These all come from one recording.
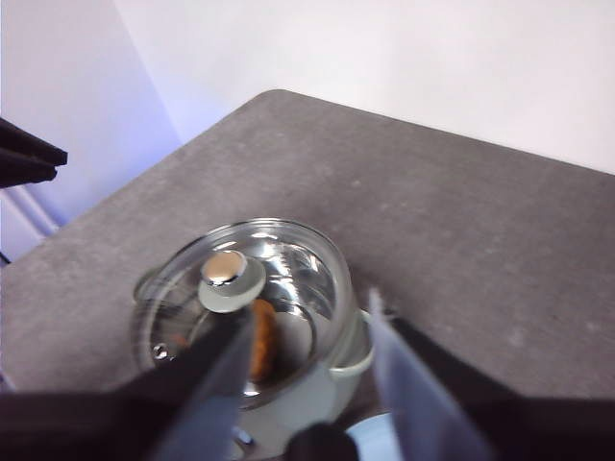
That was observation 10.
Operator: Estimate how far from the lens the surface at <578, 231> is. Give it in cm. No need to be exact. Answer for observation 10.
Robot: about 61 cm
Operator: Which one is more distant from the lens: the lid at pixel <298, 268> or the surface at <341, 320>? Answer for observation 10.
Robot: the lid at pixel <298, 268>
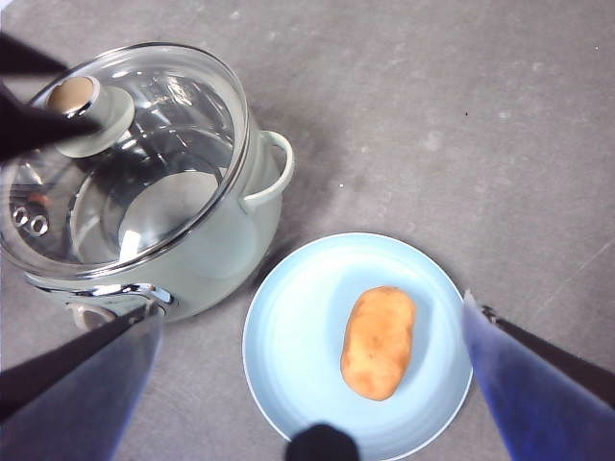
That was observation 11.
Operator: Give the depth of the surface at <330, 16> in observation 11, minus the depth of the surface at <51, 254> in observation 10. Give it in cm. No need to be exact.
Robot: -16 cm
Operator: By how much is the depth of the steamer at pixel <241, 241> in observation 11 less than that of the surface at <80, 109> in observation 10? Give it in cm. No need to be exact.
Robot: 95 cm
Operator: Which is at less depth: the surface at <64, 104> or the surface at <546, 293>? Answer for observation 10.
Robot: the surface at <546, 293>
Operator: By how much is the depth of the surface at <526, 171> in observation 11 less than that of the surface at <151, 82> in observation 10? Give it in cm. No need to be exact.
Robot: 99 cm
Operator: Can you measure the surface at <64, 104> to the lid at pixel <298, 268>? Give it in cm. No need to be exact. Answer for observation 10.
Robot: about 113 cm
